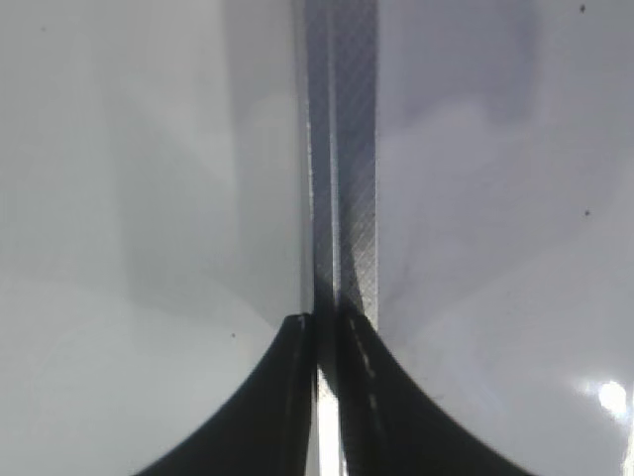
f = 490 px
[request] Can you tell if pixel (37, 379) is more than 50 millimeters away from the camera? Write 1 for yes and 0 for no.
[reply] 1
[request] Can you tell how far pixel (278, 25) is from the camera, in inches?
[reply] 4.1 inches
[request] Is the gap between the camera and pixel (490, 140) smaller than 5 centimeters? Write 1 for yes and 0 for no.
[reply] 0
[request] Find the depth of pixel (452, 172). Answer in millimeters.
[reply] 110 millimeters
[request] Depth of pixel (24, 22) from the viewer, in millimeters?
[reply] 104 millimeters
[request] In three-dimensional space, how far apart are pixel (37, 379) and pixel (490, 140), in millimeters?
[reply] 125 millimeters
